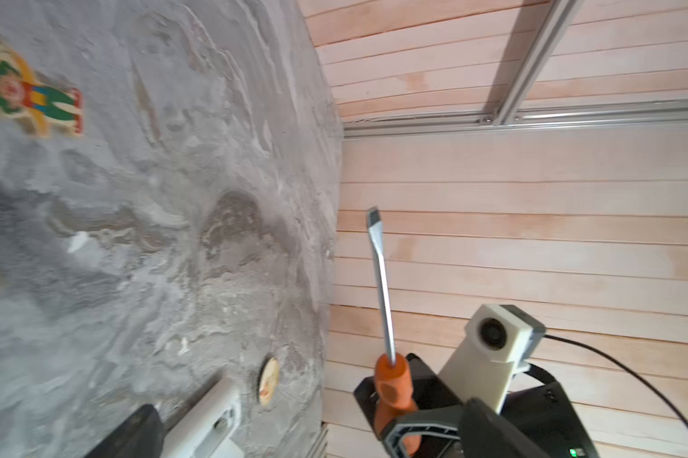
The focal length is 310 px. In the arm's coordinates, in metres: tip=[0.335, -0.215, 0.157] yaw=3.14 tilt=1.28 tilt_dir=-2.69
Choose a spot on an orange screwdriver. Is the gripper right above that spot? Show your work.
Orange screwdriver: pixel (395, 387)
Where the gripper would land: (4, 362)
Gap right in the image ≈ 0.092 m
Gap up in the image ≈ -0.030 m
Image right, in the arm's axes = (cos(yaw), sin(yaw)) = (cos(3.14), sin(3.14)) = (-1.000, 0.002)
Image up, in the arm's axes = (-sin(yaw), cos(yaw)) = (-0.002, -1.000)
Move = gap right × image right + gap up × image up = 0.092 × (-1.000, 0.002) + (-0.030) × (-0.002, -1.000) = (-0.092, 0.030) m
Target = tip + move = (0.335, -0.215) + (-0.092, 0.030) = (0.243, -0.185) m
Distance to move = √((-0.092)² + 0.030²) = 0.097 m
Lined up (within 0.02 m)? 0.097 ≥ 0.02, so no
